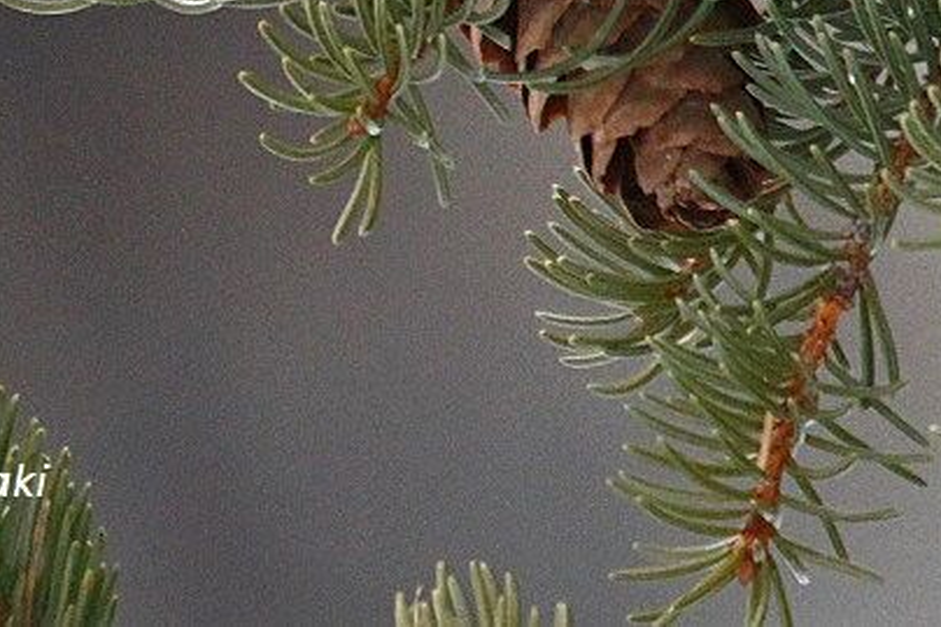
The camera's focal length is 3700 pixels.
Question: Kindly provide the distance between the brown twig at (811, 367) and the pine cone at (564, 22). Roughly is fine.
Answer: The straight-line distance between the brown twig at (811, 367) and the pine cone at (564, 22) is 0.06 m.

Question: From the image, estimate how long the brown twig at (811, 367) really is. Roughly is fine.
Answer: The real-world length of the brown twig at (811, 367) comes to approximately 0.06 m.

